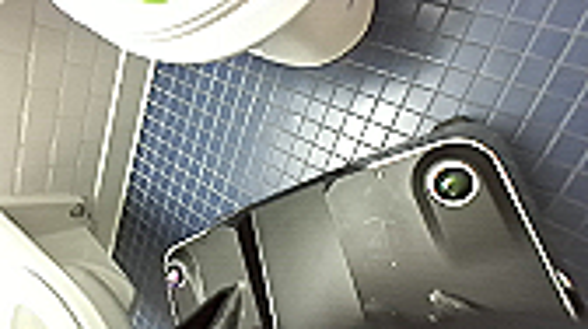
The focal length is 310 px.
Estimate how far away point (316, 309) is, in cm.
50.3
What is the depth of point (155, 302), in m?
1.15
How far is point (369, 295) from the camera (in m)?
0.43
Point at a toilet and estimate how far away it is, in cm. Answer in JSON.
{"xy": [299, 33], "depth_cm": 48.7}
